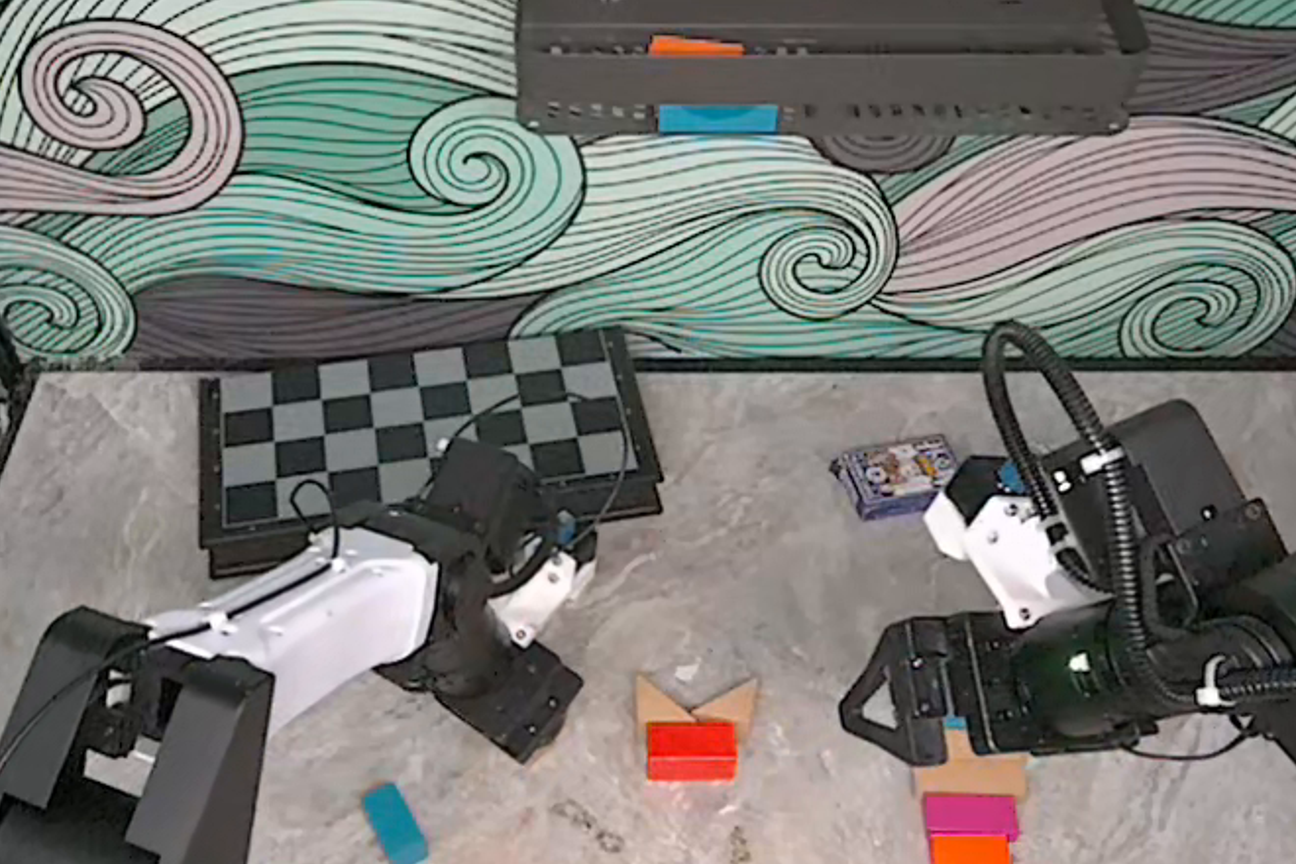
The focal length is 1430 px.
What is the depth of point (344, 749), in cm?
99.5
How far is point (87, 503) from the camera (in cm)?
114.8
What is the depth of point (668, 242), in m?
1.190
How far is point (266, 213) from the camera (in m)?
1.174
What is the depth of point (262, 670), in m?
0.560
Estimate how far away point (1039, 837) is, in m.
0.958
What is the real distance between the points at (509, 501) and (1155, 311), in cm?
68.8
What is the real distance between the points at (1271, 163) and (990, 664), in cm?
68.3
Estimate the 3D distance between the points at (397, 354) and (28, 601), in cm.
35.1
